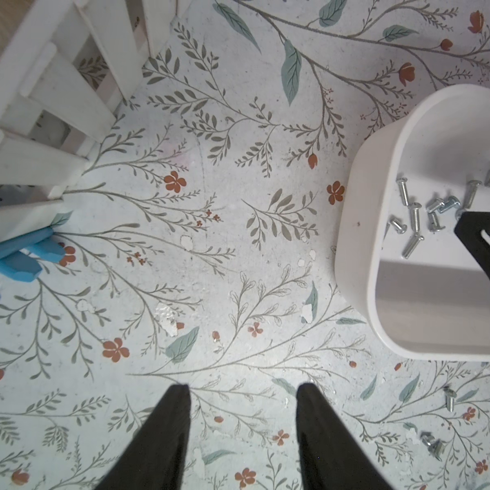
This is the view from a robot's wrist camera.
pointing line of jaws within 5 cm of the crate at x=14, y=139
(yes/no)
no

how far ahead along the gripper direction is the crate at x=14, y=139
approximately 41 mm

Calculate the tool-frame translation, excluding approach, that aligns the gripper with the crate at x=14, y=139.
left: 83 mm and up: 75 mm

